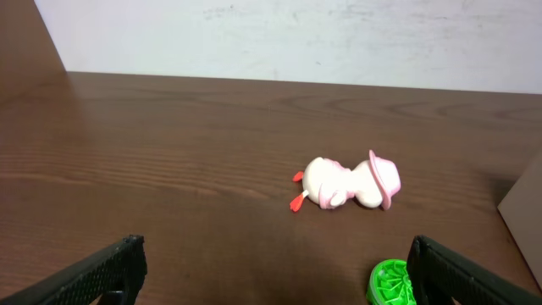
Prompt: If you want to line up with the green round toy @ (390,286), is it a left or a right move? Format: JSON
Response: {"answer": "right"}

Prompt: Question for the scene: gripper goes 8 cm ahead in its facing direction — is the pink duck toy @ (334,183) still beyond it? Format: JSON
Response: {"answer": true}

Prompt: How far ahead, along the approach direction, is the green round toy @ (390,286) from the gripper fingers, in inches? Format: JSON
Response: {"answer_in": 3.1}

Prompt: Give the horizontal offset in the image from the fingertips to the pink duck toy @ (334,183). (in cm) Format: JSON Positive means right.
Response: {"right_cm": 6.6}

